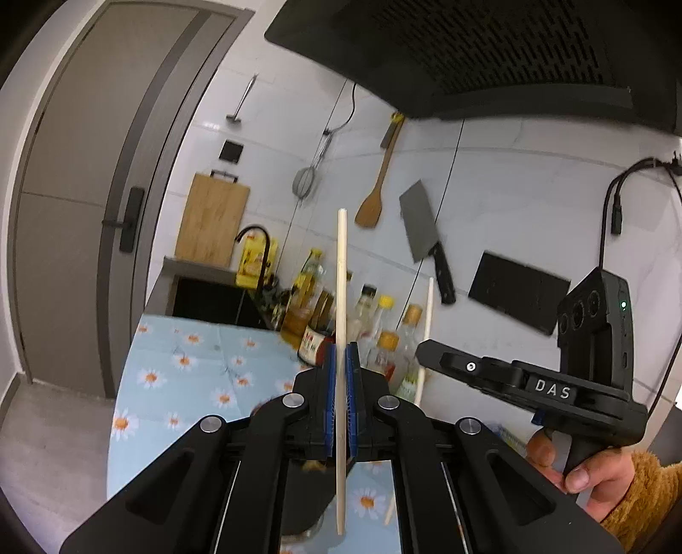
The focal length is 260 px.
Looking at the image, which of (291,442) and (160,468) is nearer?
(160,468)

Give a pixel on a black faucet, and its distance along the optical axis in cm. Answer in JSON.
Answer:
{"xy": [267, 245], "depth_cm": 101.6}

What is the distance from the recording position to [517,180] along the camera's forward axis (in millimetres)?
374

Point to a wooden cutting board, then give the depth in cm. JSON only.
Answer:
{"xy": [211, 222], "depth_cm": 99.0}

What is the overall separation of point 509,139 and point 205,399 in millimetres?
757

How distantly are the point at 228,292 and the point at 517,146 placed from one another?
3.629ft

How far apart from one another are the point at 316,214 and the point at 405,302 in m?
0.579

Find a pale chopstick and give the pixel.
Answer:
(341, 298)

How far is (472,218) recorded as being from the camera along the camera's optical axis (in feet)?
1.478

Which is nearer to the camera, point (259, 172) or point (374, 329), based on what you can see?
point (374, 329)

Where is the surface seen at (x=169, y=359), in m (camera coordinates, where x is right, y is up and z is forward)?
(-0.361, -0.154, 0.448)

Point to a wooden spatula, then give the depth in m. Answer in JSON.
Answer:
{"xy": [375, 191], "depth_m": 0.700}

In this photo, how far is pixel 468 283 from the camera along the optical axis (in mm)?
444

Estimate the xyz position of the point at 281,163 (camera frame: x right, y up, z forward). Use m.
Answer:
(-0.271, 0.546, 1.067)

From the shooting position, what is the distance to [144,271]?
91.4cm

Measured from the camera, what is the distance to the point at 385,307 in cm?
53.6

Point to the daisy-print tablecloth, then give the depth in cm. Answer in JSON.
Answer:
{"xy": [183, 375], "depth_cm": 42.3}

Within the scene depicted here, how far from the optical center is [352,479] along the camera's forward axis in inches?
12.98

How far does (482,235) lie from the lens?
1.415 feet

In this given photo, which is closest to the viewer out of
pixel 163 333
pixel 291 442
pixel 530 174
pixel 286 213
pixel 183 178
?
pixel 291 442

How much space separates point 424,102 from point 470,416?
682 millimetres

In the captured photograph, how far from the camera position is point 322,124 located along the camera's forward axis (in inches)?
42.76

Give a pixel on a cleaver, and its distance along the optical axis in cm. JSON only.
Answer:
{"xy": [421, 232], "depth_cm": 54.1}
